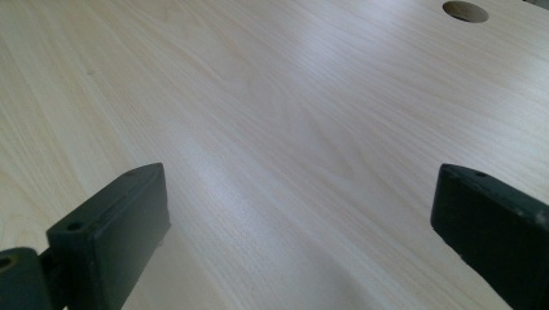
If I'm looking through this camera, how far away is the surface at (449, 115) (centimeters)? It's 21.5 cm away.
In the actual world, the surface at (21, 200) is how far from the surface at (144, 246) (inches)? About 5.3 in, straight-line.
